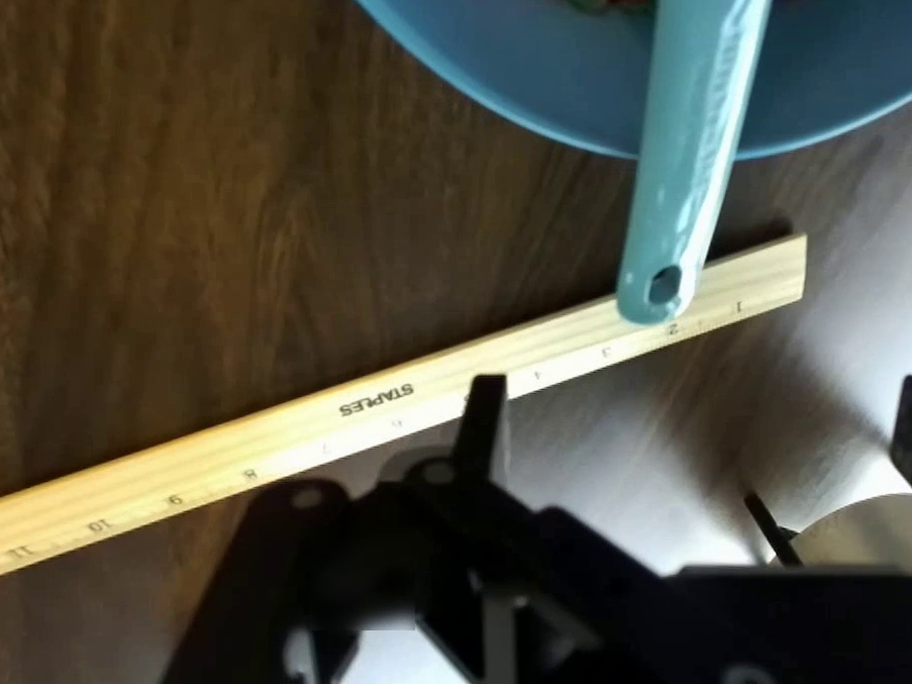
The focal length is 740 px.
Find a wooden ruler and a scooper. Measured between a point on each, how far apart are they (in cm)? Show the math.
Wooden ruler: pixel (365, 398), depth ≈ 24.4 cm
Scooper: pixel (699, 149), depth ≈ 13.6 cm
Difference across the image ≈ 10.6 cm
Depth difference = 24.4 - 13.6 = 10.8 cm
Distance = √(difference across the image² + depth difference²) = √(10.6² + 10.8²) = 15.1 cm
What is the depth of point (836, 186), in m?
0.252
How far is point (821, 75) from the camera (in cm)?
16.1
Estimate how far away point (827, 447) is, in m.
0.348
